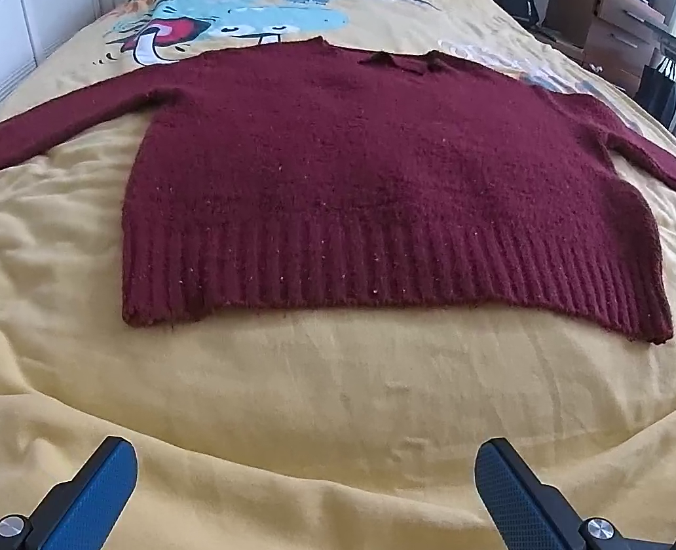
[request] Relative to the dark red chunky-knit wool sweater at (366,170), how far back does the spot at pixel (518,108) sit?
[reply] Something like 110 millimeters.
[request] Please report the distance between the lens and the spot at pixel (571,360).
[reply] Depth: 201 millimeters.
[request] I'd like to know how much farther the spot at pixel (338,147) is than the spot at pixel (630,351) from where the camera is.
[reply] Something like 88 millimeters.
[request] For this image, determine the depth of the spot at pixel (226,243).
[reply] 230 millimeters.
